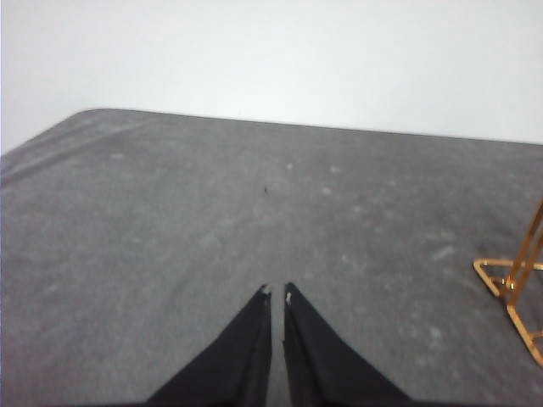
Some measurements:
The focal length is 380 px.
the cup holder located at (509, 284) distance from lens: 32.2 centimeters
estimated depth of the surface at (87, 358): 25.4 centimeters
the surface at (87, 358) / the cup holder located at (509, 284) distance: 32.6 centimeters
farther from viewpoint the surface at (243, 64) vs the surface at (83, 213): The surface at (243, 64)
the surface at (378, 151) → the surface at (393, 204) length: 18.5 centimeters
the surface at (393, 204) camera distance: 47.2 centimeters
